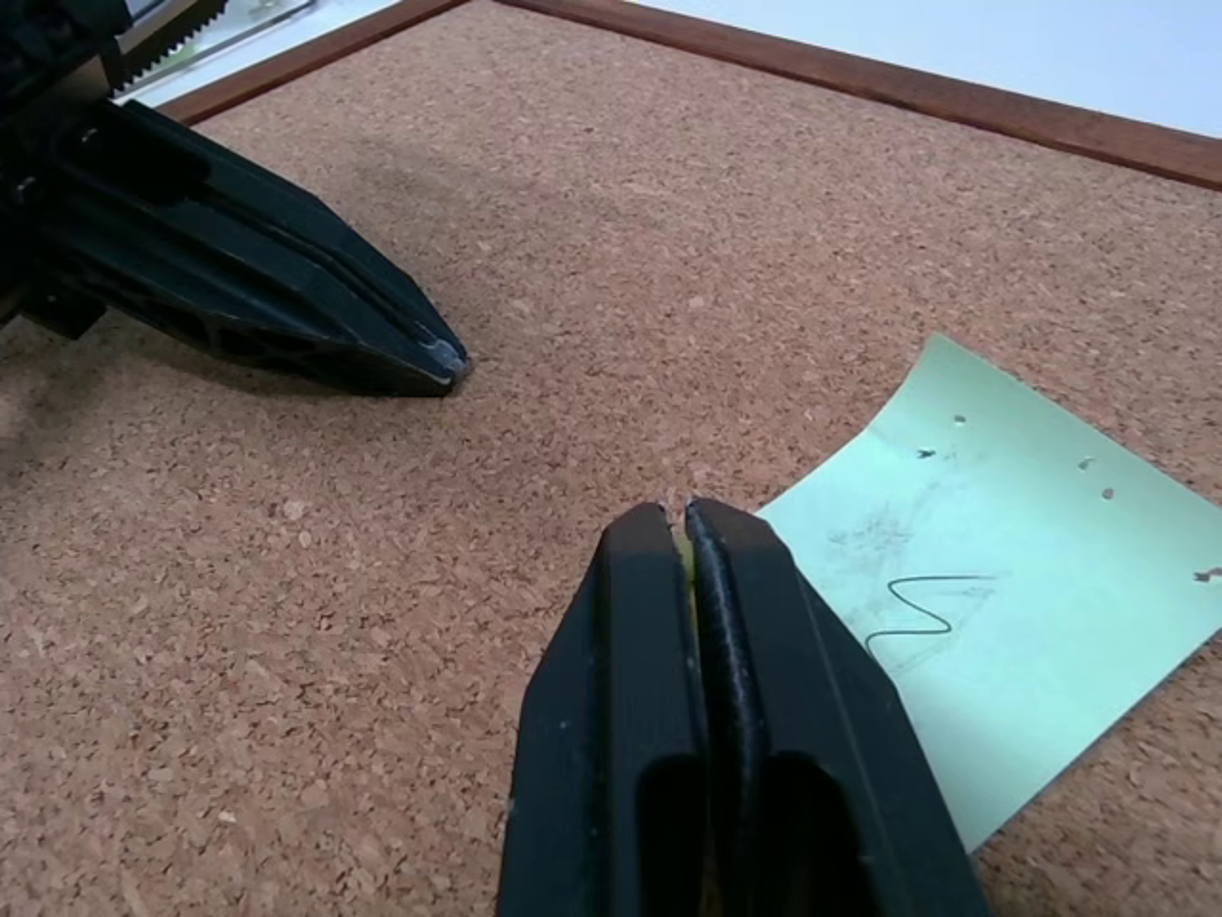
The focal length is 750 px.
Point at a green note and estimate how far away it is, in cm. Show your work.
Position in the image: (1012, 562)
Edges: (867, 428), (1123, 712)
Size in the image = √((1123 - 867)² + (712 - 428)²) = 382 px
Real size ≈ 5.3 cm
Depth = focal length · real size / size in the image = 750 · 5.3 / 382 = 10.4 cm
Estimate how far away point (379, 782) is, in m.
0.096
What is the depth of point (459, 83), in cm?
23.2
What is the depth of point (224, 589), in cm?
11.7
